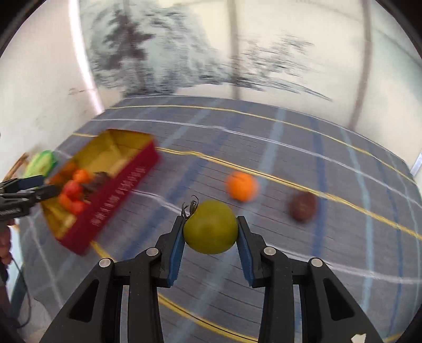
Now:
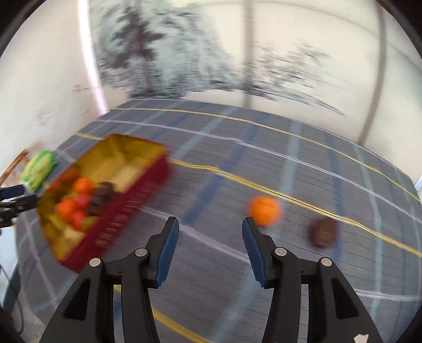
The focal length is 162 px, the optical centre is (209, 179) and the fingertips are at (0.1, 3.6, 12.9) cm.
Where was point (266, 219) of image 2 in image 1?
[245, 195]
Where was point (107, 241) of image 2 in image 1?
[101, 220]
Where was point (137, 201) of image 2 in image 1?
[128, 185]
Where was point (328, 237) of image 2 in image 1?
[308, 211]
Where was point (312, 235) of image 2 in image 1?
[291, 209]
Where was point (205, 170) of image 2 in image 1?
[190, 155]
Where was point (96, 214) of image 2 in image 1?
[91, 199]
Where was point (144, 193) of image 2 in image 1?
[134, 178]
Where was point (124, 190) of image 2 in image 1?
[116, 175]
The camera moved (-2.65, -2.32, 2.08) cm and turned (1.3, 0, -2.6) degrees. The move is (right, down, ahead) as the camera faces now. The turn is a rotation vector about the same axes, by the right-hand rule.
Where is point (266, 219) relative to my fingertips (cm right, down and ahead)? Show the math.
In image 1: (245, 195)
Lens distortion: too large to triangulate
Depth ≈ 17.6 cm
Right of the camera ≈ 6.6 cm
Down from the camera ≈ 4.7 cm
From the fingertips = (right, down, depth) − fingertips = (6.6, 4.7, 17.6) − (0.1, 3.6, 12.9) = (6.5, 1.1, 4.7) cm
Between the fingers? no
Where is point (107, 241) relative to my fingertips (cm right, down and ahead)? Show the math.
In image 1: (101, 220)
Lens distortion: too large to triangulate
Depth ≈ 16.9 cm
Right of the camera ≈ -13.3 cm
Down from the camera ≈ 8.0 cm
From the fingertips = (right, down, depth) − fingertips = (-13.3, 8.0, 16.9) − (0.1, 3.6, 12.9) = (-13.4, 4.4, 4.0) cm
Between the fingers? no
